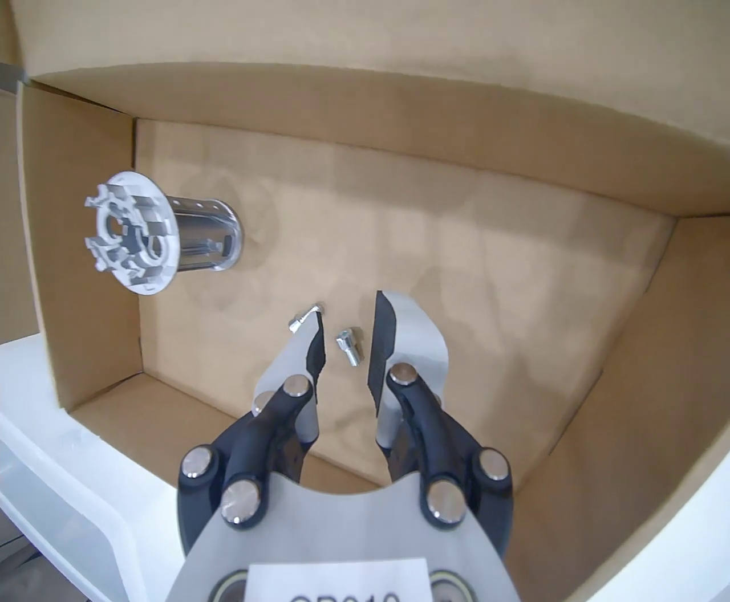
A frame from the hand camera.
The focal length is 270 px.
- Range to the small silver bolt seen at (348, 347) (mm)? Just the number.
= 163
- Depth difference? the spot at (374, 428) vs. the spot at (455, 341). Use mm. Just the number.
= 27
- Which of these two is further from the camera: the spot at (570, 412), the spot at (429, 453)?
= spot at (570, 412)
